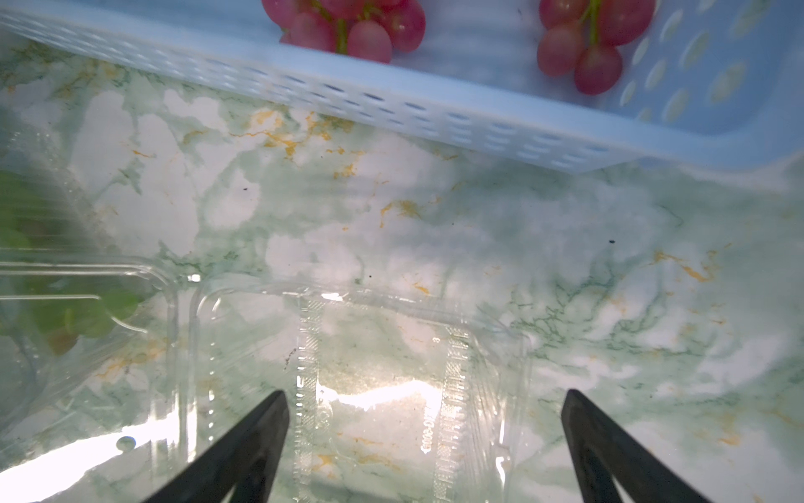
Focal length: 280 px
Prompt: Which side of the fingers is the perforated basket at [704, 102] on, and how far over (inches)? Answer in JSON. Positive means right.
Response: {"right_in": 3.0}

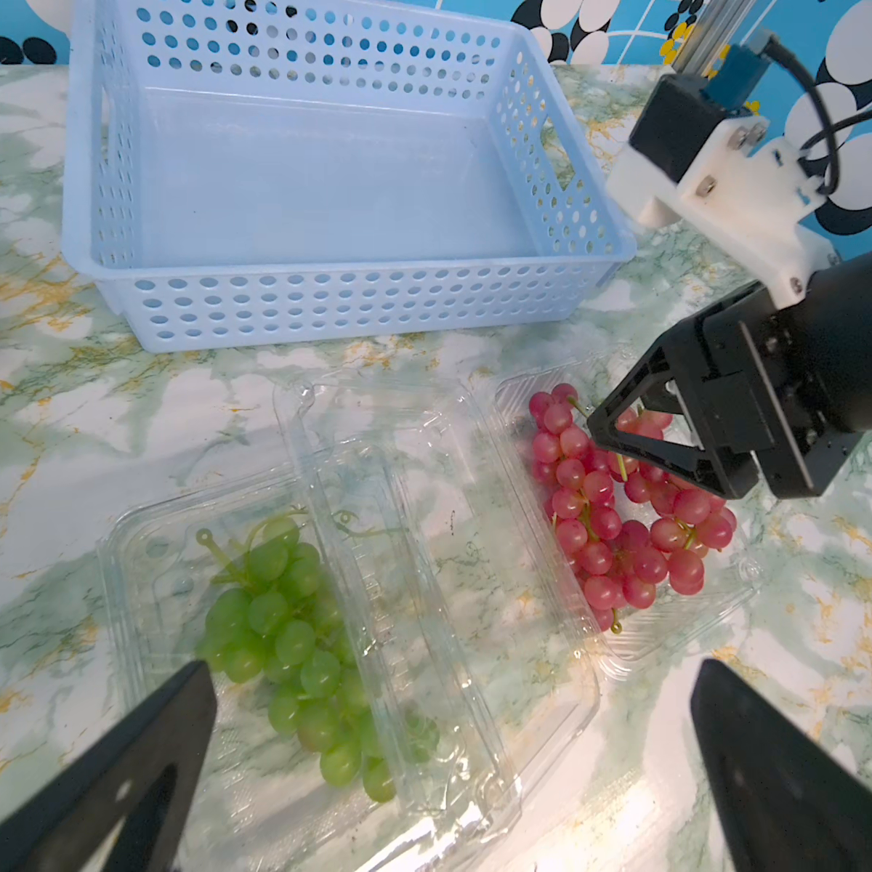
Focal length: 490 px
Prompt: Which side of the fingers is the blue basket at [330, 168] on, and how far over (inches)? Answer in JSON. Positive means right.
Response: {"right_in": -3.7}

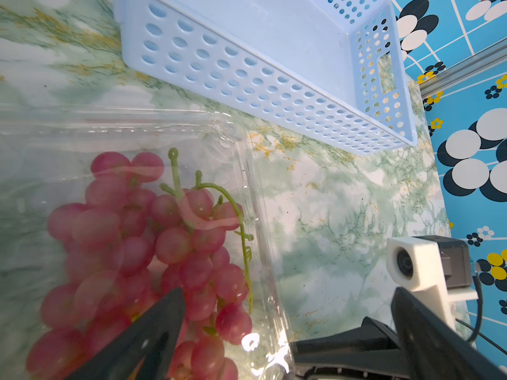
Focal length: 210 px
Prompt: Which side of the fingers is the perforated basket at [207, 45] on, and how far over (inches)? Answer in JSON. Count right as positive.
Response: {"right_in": -2.0}

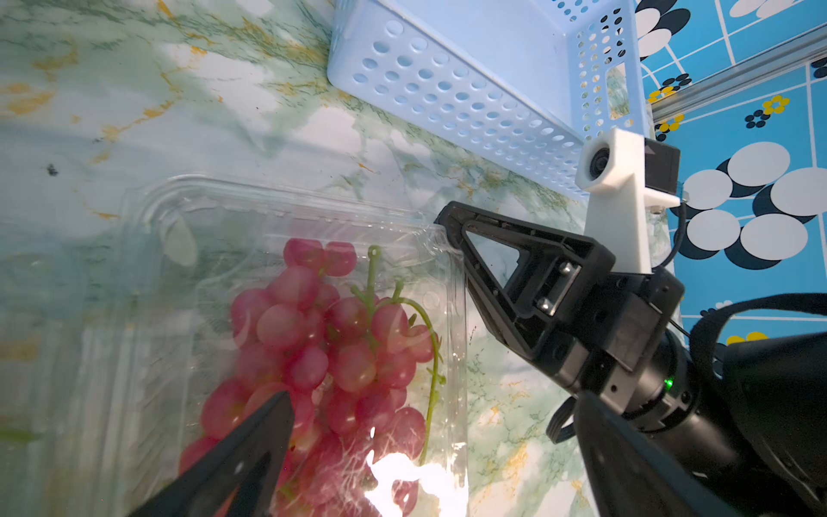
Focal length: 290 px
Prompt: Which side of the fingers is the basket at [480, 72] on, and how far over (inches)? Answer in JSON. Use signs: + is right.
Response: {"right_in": 1.2}

